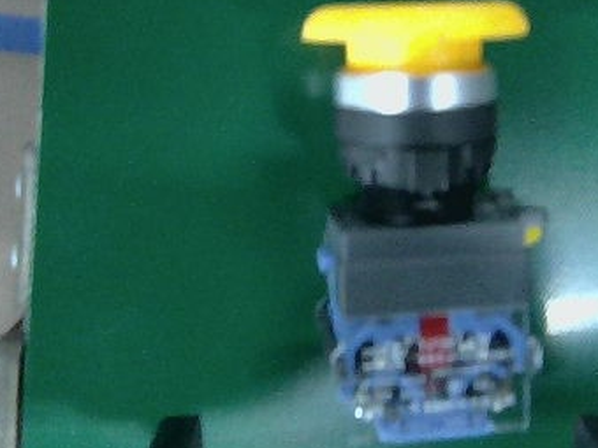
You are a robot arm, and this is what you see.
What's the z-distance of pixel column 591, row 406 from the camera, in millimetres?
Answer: 174 millimeters
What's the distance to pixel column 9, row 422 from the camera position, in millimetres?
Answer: 168 millimeters
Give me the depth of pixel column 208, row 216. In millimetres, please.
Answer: 160 millimeters
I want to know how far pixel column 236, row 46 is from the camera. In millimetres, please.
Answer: 154 millimeters
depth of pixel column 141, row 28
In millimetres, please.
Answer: 152 millimeters
